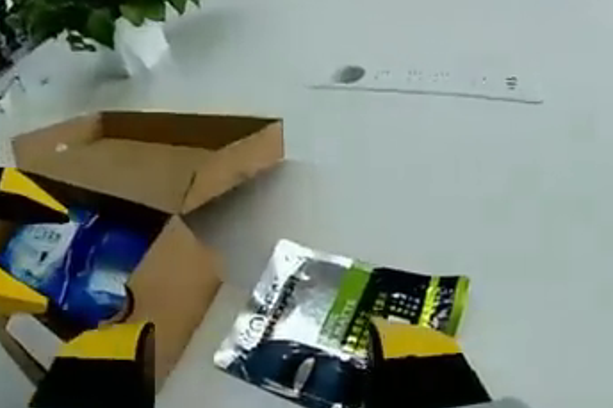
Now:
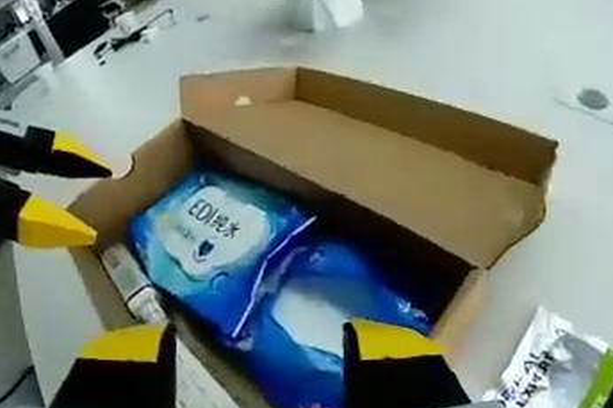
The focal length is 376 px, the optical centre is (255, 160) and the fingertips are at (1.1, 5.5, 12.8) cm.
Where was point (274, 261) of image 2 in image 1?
[80, 249]
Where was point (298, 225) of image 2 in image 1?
[88, 222]
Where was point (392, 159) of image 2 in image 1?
[165, 164]
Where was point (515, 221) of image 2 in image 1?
[223, 179]
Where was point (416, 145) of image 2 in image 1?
[183, 150]
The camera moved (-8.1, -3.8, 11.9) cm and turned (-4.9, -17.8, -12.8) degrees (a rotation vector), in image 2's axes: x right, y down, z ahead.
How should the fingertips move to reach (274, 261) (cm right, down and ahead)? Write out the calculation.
Same point in image 1: (80, 249)
Lens distortion: too large to triangulate
Estimated depth ≈ 23.3 cm
Right of the camera = (x − centre x) × depth / focal length = (274 − 255) × 23.3 / 376 = 1.2 cm
Down from the camera = (y − centre y) × depth / focal length = (261 − 160) × 23.3 / 376 = 6.3 cm
Offset = (right, down, depth) − fingertips = (1.2, 6.3, 23.3) − (1.1, 5.5, 12.8) = (0.1, 0.8, 10.5) cm
Would the fingertips close on that exact spot? no
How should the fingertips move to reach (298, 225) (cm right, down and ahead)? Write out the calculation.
Same point in image 1: (88, 222)
Lens distortion: too large to triangulate
Estimated depth ≈ 23.8 cm
Right of the camera = (x − centre x) × depth / focal length = (298 − 255) × 23.8 / 376 = 2.7 cm
Down from the camera = (y − centre y) × depth / focal length = (225 − 160) × 23.8 / 376 = 4.1 cm
Offset = (right, down, depth) − fingertips = (2.7, 4.1, 23.8) − (1.1, 5.5, 12.8) = (1.6, -1.4, 11.0) cm
Would the fingertips close on that exact spot? no
